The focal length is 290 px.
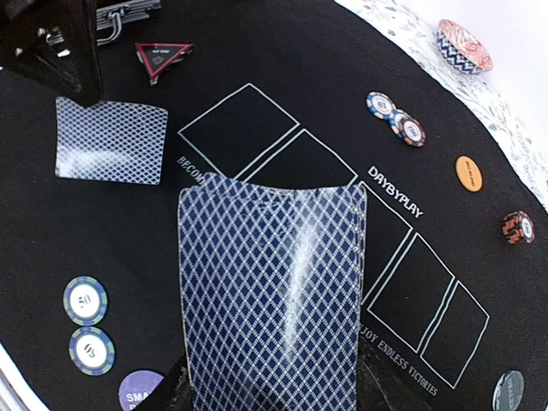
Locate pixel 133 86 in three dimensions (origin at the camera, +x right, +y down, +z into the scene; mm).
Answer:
(-146, -121, 258)

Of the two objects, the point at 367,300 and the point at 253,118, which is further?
the point at 253,118

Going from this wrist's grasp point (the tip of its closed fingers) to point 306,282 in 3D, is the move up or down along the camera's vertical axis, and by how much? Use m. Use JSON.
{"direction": "up", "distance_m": 0.029}

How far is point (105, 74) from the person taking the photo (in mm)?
256

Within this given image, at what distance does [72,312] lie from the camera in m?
0.179

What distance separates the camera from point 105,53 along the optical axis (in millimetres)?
266

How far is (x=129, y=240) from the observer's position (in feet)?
0.691

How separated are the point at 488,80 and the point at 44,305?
73.1 cm

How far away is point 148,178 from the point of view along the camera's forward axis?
196mm

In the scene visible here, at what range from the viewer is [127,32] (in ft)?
0.924

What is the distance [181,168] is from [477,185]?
34.9cm

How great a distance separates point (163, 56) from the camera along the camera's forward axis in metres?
0.268

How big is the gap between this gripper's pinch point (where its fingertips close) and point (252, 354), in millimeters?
20

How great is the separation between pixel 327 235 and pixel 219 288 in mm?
37

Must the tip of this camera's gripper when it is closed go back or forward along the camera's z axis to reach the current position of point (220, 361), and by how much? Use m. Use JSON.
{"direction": "back", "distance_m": 0.020}

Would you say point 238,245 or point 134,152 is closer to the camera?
point 238,245

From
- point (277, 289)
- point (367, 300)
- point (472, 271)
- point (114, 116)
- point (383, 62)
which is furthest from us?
point (383, 62)

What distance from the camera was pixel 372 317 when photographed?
231 mm

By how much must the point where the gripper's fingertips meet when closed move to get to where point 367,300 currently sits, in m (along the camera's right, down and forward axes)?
(0.079, 0.032, 0.142)

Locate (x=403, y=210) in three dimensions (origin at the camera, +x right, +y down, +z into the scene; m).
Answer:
(0.129, 0.006, 0.274)

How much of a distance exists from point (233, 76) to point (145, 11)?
158 millimetres

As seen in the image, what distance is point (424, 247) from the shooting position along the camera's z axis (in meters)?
0.266

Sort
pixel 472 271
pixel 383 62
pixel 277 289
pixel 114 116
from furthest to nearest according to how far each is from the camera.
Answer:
1. pixel 383 62
2. pixel 472 271
3. pixel 114 116
4. pixel 277 289

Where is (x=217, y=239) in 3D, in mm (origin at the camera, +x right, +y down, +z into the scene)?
(-17, 10, 83)

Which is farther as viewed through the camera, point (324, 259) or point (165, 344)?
point (165, 344)

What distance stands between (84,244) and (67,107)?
4.28 inches

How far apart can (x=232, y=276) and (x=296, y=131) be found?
22.0cm
